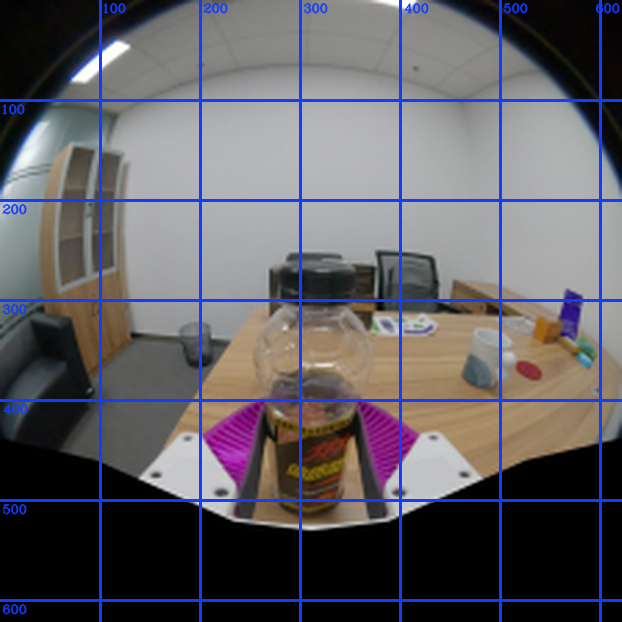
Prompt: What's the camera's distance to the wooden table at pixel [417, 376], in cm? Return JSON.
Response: {"answer_cm": 42.0}

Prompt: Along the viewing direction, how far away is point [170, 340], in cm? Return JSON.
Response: {"answer_cm": 205.9}

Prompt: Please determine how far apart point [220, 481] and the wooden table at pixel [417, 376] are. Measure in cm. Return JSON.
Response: {"answer_cm": 43.1}

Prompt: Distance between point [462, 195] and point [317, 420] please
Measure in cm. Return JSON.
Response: {"answer_cm": 228.3}

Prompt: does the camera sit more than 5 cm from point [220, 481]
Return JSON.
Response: {"answer": true}

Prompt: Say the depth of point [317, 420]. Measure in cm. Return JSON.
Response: {"answer_cm": 12.4}

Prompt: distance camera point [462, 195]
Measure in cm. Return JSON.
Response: {"answer_cm": 165.4}

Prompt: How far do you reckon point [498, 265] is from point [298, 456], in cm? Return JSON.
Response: {"answer_cm": 205.4}

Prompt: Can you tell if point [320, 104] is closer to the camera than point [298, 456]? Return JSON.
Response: {"answer": false}

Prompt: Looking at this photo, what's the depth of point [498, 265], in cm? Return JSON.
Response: {"answer_cm": 147.7}

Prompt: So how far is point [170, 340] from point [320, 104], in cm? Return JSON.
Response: {"answer_cm": 251.9}

